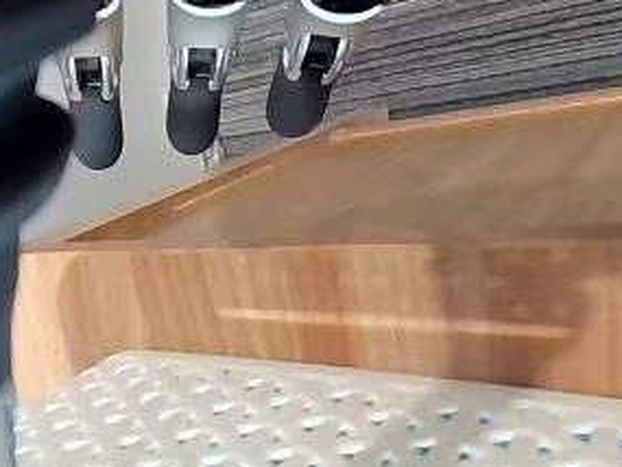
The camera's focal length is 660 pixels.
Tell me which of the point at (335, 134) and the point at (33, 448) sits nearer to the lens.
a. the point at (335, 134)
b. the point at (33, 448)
b
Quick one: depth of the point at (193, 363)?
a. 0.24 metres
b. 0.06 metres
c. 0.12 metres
a
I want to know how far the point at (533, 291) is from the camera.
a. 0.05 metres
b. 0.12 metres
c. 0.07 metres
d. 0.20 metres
d
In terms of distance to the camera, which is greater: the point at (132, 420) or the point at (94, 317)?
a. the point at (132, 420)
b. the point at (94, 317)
b
